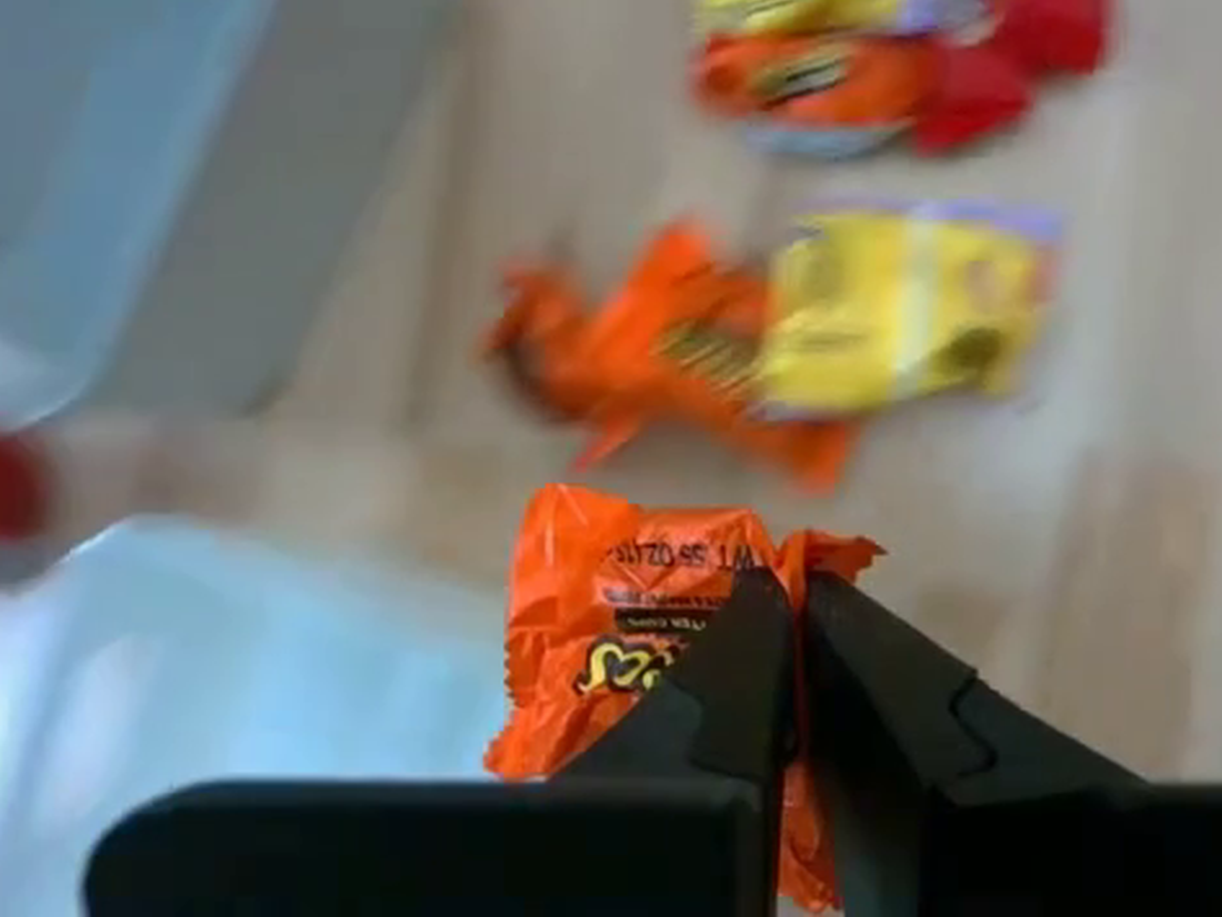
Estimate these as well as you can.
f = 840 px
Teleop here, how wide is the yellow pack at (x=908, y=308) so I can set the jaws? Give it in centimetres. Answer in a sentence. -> The real width of the yellow pack at (x=908, y=308) is roughly 8.1 cm.
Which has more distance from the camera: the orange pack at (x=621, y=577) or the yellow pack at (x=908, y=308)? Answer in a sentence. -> Checking the yellow pack at (x=908, y=308) against the orange pack at (x=621, y=577), the farther from the camera turns out to be the yellow pack.
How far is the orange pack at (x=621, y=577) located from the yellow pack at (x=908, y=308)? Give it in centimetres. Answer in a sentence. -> The distance separating the orange pack at (x=621, y=577) and the yellow pack at (x=908, y=308) is roughly 15.8 cm.
